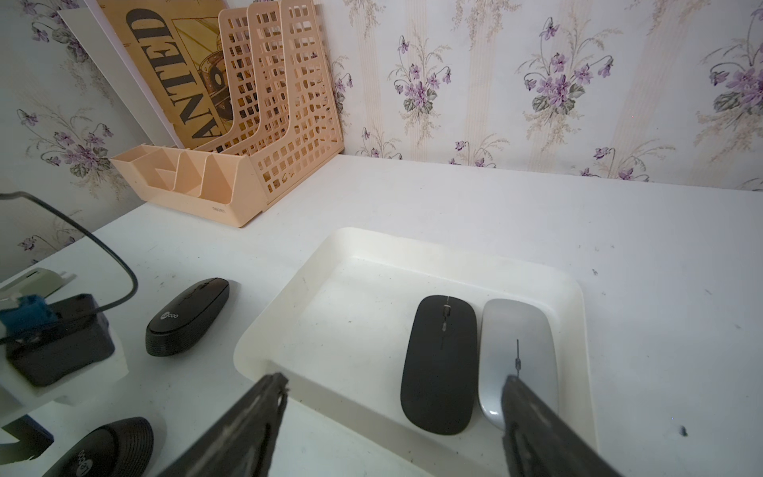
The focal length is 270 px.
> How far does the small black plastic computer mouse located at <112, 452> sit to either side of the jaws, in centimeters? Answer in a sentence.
With respect to the gripper tips, the lateral displacement of the small black plastic computer mouse located at <112, 452> is 20.2 cm left.
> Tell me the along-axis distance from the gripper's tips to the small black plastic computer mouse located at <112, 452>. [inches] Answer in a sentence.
In the gripper's forward direction, the gap from the tips to the small black plastic computer mouse located at <112, 452> measures 1.8 in.
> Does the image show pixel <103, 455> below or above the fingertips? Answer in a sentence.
Pixel <103, 455> appears below the fingertips in the image.
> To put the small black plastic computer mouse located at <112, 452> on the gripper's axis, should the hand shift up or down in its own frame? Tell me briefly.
It's down in the gripper's frame.
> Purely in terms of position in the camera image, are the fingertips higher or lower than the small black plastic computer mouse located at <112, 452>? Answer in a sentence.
In the camera image, the fingertips appear higher than the small black plastic computer mouse located at <112, 452>.
